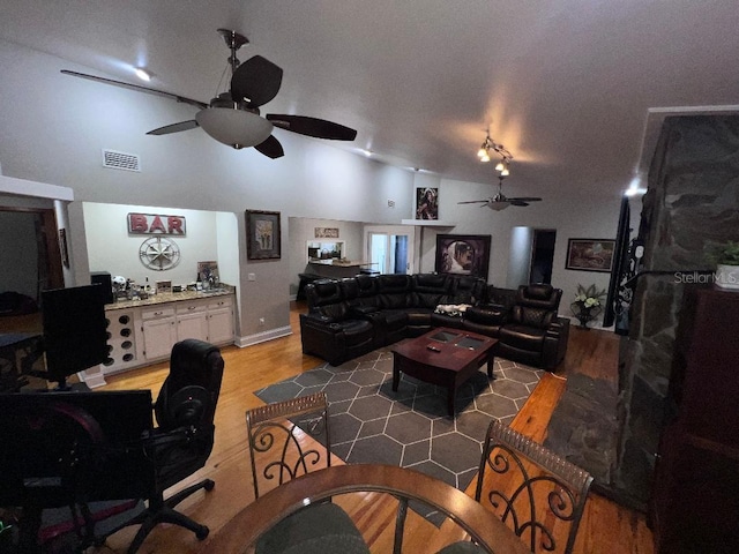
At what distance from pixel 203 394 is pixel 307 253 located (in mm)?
6784

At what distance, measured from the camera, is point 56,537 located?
1704mm

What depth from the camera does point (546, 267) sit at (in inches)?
336

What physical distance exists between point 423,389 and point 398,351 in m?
0.60

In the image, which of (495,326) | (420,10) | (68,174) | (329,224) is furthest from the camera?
(329,224)

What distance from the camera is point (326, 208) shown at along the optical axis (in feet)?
18.9

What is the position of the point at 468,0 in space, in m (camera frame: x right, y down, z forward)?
(0.39, -1.08, 1.19)

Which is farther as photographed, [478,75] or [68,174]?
[68,174]

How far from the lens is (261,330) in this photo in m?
5.21

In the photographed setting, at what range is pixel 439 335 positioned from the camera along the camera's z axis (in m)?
4.35

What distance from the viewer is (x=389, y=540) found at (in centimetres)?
188

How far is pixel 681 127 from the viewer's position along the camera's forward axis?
73.7 inches

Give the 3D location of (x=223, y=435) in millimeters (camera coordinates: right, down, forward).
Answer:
(-1375, 1495, 2850)

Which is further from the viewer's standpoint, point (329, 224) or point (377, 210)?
point (329, 224)

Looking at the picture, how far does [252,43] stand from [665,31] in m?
2.06

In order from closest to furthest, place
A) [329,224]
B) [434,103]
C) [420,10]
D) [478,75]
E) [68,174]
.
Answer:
1. [420,10]
2. [478,75]
3. [434,103]
4. [68,174]
5. [329,224]

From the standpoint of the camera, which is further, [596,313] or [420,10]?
[596,313]

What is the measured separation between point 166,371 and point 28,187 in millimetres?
2851

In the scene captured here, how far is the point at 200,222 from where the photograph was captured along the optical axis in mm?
5012

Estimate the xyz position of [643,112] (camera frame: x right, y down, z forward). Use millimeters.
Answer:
(1722, -1033, 1900)

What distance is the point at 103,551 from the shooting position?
181 centimetres

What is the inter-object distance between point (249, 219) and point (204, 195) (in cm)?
71

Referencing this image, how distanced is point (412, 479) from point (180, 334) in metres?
4.19
